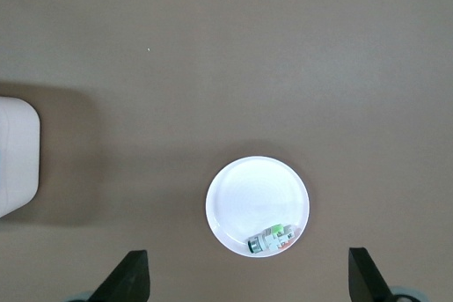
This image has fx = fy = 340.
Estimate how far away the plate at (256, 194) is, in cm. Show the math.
Actual span ≈ 18.4 cm
Edge pixels: (206, 206), (309, 206)
Span in pixels = 309 − 206 = 103 px
Distance from the camera = focal length × actual span ÷ span in pixels = 340 × 18.4 ÷ 103 = 60.7 cm
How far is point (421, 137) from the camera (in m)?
0.610
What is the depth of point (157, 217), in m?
0.625
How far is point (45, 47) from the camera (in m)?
0.601
